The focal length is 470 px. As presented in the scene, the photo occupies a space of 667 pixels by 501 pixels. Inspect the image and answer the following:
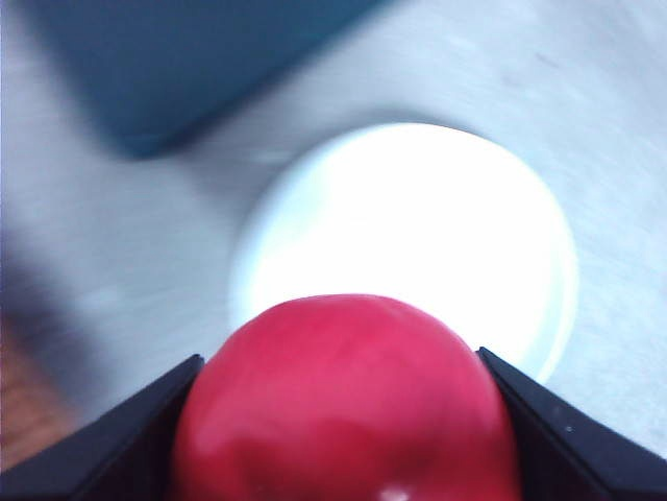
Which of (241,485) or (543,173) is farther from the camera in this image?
(543,173)

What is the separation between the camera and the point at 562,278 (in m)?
0.273

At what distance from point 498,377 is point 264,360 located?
5.1 cm

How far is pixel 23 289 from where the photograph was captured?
10.33 inches

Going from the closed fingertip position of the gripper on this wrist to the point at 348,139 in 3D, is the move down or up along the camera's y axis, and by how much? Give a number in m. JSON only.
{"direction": "up", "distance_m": 0.091}

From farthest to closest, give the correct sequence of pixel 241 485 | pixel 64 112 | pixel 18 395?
pixel 64 112, pixel 18 395, pixel 241 485

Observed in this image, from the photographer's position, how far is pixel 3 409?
224mm

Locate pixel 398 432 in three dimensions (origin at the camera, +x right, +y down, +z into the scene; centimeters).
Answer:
(1.0, 3.0, 8.0)

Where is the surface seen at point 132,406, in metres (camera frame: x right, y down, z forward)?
(-0.041, 0.031, 0.093)

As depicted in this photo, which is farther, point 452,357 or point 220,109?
point 220,109

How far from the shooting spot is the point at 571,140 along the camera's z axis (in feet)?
0.929

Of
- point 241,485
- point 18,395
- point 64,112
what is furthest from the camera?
point 64,112

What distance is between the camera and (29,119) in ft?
0.856

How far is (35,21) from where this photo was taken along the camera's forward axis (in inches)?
10.04

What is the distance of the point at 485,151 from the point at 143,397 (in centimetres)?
22.3

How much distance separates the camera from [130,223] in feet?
0.876

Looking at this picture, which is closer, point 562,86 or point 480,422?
point 480,422

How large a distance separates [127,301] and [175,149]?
0.293 ft

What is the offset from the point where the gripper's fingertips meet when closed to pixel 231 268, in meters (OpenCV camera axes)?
(-0.064, -0.019, 0.149)

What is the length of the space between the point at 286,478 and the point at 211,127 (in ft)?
0.744

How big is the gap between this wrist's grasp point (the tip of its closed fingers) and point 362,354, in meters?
0.037

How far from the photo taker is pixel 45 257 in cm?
26.3

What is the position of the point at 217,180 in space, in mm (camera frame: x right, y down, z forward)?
(-70, -40, 269)

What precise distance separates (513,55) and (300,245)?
0.166 meters

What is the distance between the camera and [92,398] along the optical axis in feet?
0.872

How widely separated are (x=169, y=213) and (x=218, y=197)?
2.9 cm

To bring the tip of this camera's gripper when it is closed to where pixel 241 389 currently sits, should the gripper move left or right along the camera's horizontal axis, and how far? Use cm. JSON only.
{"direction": "left", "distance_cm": 1.9}
